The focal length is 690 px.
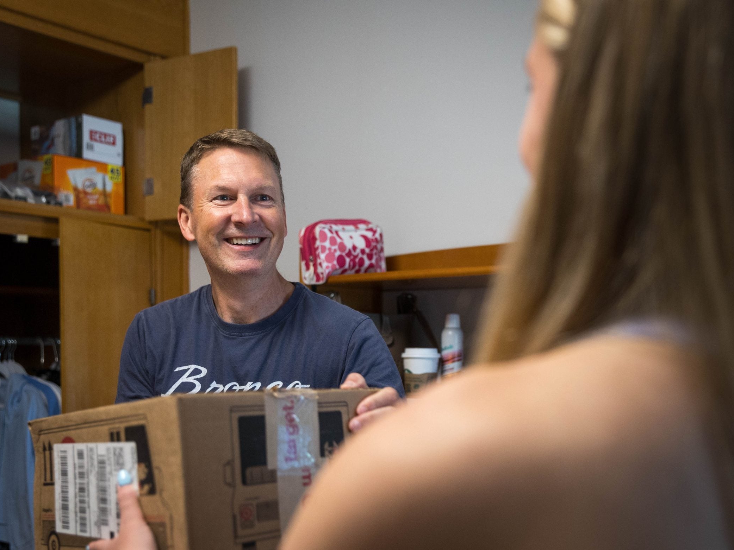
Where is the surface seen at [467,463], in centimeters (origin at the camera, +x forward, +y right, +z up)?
(32, 5, -9)

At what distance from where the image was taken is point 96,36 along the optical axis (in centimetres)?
280

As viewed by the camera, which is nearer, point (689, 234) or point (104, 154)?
point (689, 234)

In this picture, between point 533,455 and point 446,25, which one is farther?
point 446,25

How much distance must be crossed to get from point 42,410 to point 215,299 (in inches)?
56.5

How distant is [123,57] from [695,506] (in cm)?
305

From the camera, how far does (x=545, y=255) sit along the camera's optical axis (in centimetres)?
41

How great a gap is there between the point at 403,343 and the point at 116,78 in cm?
194

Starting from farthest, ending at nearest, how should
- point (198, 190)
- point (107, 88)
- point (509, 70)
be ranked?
point (107, 88) > point (509, 70) > point (198, 190)

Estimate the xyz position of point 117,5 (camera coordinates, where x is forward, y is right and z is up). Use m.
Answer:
(2.84, -1.04, 1.12)

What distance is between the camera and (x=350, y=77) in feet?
8.76

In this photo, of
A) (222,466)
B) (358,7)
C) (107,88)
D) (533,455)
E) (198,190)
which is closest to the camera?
(533,455)

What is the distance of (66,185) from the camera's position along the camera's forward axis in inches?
111

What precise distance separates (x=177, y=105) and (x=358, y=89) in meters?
0.82

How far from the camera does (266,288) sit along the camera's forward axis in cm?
147

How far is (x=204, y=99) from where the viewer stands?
2.85 m

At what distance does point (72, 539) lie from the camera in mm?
782

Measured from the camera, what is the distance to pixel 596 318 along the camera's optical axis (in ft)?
1.32

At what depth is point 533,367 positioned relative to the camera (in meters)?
0.35

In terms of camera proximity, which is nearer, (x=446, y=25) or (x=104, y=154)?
(x=446, y=25)

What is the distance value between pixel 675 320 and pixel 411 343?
6.38 ft

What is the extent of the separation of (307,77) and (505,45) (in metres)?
0.90

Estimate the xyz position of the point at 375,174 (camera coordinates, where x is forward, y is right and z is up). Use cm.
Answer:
(257, 3, 38)
